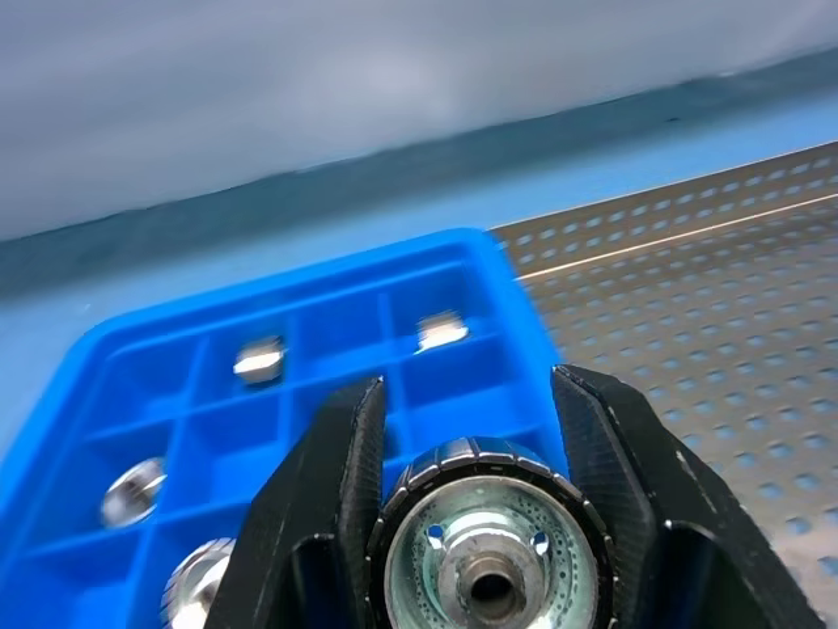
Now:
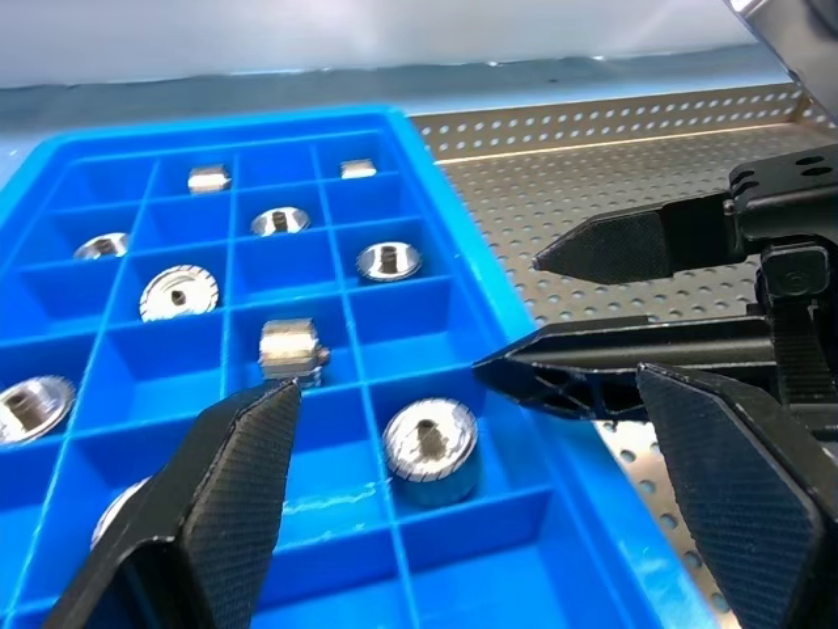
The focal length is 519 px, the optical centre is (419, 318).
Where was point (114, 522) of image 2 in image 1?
on the gripper
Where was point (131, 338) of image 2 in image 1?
out of view
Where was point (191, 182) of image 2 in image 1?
[239, 368]
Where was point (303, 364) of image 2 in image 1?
out of view
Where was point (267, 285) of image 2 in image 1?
hidden
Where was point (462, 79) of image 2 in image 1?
[561, 136]
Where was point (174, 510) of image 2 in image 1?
on the gripper
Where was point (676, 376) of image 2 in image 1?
on the gripper
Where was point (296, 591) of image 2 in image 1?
out of view
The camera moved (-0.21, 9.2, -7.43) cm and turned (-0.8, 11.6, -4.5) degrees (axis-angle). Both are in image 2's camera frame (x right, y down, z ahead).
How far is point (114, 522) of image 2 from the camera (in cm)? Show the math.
In image 1: it moves with the camera, so can't triangulate
Estimated depth ≈ 6.2 cm
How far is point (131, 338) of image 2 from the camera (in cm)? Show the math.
In image 1: out of view, so can't triangulate
Estimated depth ≈ 21.0 cm
